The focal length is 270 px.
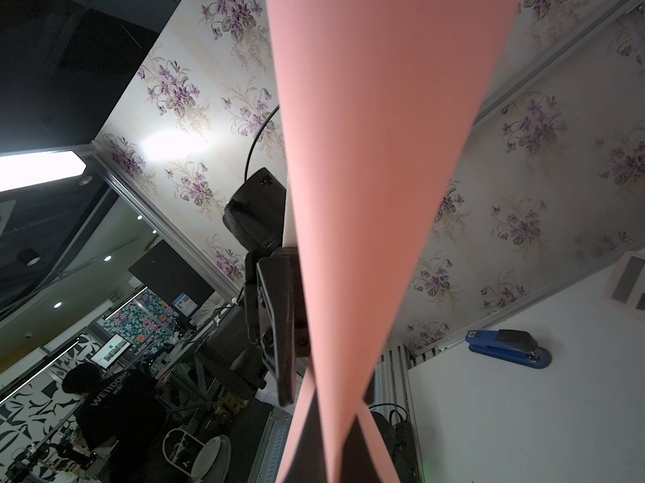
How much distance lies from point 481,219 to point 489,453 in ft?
1.424

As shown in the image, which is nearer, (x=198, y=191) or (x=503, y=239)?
(x=503, y=239)

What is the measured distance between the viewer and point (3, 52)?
2.108m

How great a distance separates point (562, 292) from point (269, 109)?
73.3 cm

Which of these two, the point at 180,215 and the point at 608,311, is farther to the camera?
the point at 180,215

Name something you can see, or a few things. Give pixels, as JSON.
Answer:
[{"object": "pink paper", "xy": [356, 210]}]

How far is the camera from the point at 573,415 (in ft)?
1.366

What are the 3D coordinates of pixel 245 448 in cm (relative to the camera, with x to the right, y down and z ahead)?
(-69.0, 174.1, 246.6)

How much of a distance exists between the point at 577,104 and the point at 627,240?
318 millimetres

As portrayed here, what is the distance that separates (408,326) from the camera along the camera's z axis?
77.4cm

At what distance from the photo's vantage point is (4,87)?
2.234 m

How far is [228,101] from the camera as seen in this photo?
61.6cm

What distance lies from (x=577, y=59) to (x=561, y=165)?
184 millimetres

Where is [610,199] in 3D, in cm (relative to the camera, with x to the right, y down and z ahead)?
(62.3, -8.4, 57.6)

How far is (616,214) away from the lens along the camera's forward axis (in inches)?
23.00

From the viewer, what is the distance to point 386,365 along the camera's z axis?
2.552 ft

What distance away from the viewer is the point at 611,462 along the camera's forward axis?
0.357 m
